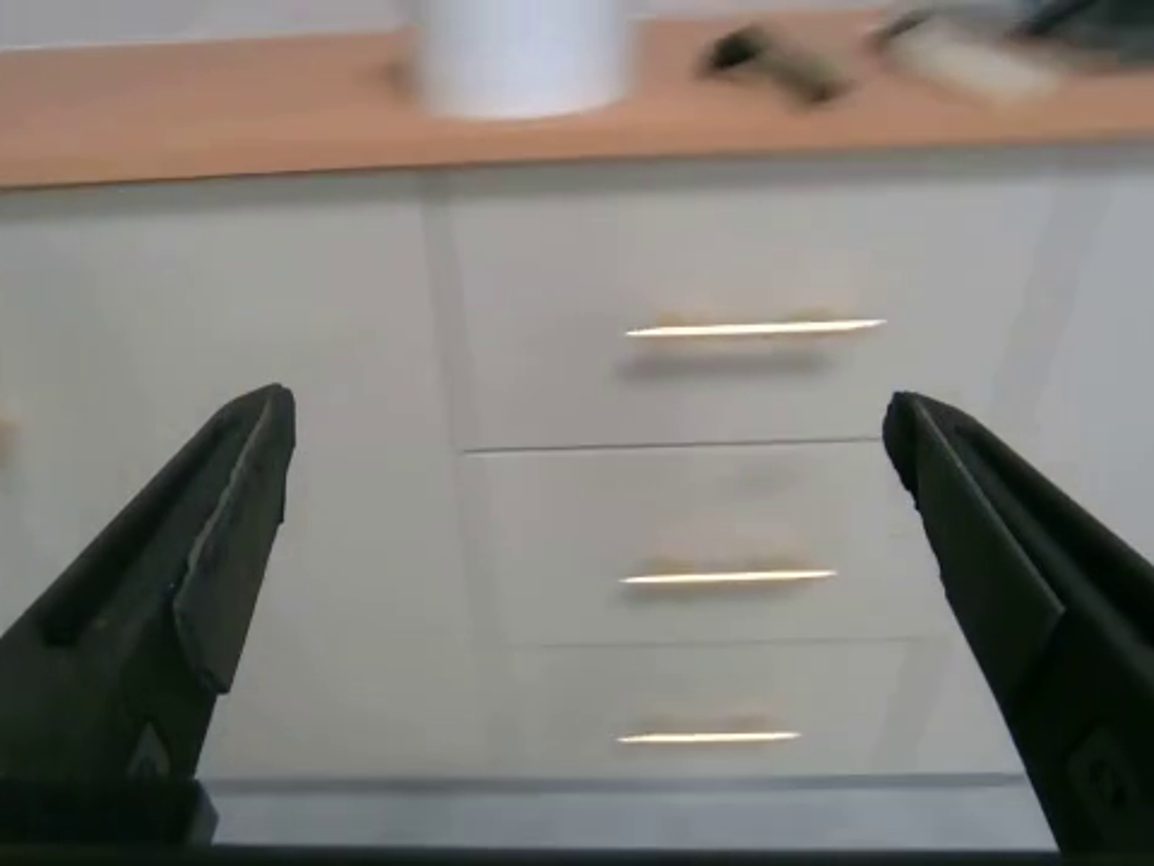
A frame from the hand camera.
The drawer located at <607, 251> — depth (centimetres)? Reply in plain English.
From the viewpoint of this photo, the drawer located at <607, 251> is 51.5 cm away.
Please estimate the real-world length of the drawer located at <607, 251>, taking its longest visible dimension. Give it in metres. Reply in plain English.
The longest side of the drawer located at <607, 251> is approximately 0.383 m.
